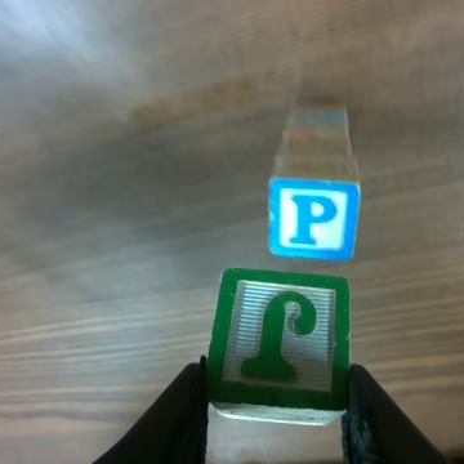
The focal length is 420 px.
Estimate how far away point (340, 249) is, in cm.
14.4
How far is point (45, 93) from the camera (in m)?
0.258
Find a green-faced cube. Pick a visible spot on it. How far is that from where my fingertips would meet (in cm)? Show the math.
Where the fingertips would meet: at (277, 384), depth ≈ 9.5 cm
Green-faced cube: at (280, 339), depth ≈ 9.6 cm
Ahead = object depth − fingertip depth = 9.6 − 9.5 = 0.1 cm
Right of the fingertips ≈ 0.1 cm
Down from the fingertips ≈ -1.0 cm
Total distance = √(ahead² + right² + down²) = √(0.1² + 0.1² + (-1.0)²) = 1.0 cm
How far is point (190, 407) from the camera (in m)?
0.073
